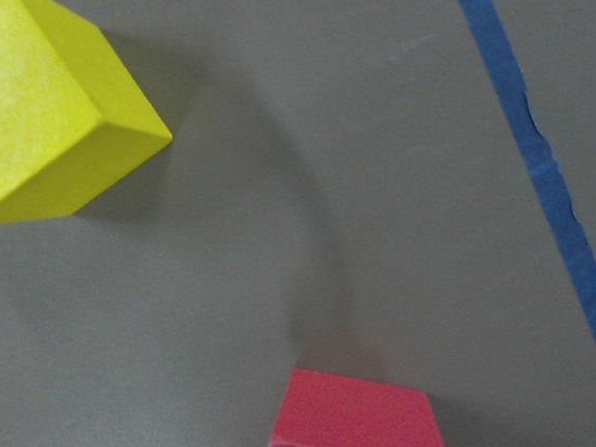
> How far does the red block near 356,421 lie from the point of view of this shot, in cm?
That's 15.0 centimeters.
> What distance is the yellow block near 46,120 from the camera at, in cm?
Its depth is about 13.0 centimeters.
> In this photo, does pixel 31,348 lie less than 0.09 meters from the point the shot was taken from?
no
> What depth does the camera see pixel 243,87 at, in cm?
Somewhere near 17.4 centimeters.
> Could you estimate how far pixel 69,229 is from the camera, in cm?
Looks like 18.6 centimeters.
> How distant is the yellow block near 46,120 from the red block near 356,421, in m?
Around 0.122 meters.
